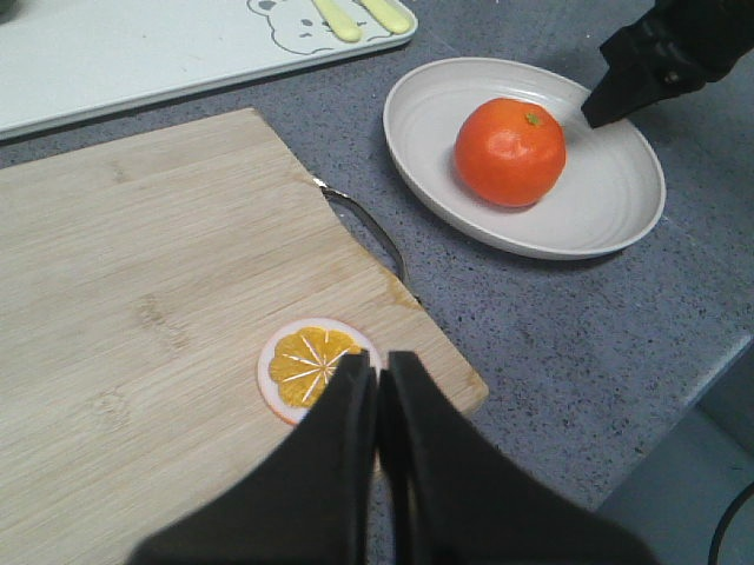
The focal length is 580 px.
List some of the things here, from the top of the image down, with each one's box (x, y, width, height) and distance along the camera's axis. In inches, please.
- white cutting board: [0, 0, 417, 139], 15.5 in
- white plate: [383, 58, 283, 202], 16.5 in
- wooden cutting board: [0, 111, 487, 454], 11.2 in
- orange slice: [258, 318, 121, 106], 10.5 in

